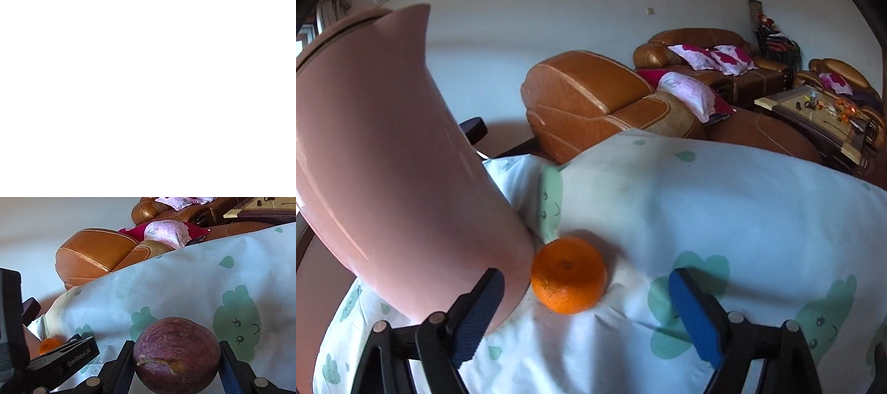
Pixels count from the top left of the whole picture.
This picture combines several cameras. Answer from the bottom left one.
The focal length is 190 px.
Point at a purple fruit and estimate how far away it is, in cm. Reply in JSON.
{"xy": [176, 356], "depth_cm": 8.9}
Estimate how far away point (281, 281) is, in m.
0.145
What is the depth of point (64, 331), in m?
0.237
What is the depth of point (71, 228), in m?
1.873
